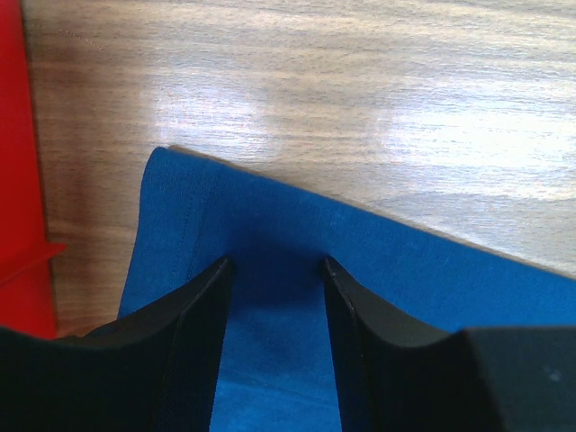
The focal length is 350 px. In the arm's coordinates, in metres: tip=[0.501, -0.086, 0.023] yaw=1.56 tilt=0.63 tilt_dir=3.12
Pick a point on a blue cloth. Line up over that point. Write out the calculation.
Blue cloth: at (207, 211)
Where the gripper would land: (275, 262)
Gap right in the picture ≈ -0.028 m
Gap up in the picture ≈ 0.023 m
Picture right, in the arm's axes = (cos(yaw), sin(yaw)) = (cos(1.56), sin(1.56)) = (0.011, 1.000)
Picture up, in the arm's axes = (-sin(yaw), cos(yaw)) = (-1.000, 0.011)
Move = gap right × picture right + gap up × picture up = -0.028 × (0.011, 1.000) + 0.023 × (-1.000, 0.011) = (-0.023, -0.028) m
Goal = tip + move = (0.501, -0.086) + (-0.023, -0.028) = (0.478, -0.114) m
Length of the move = √((-0.023)² + (-0.028)²) = 0.036 m
Lined up before moving (within 0.02 m)? 0.036 ≥ 0.02, so no
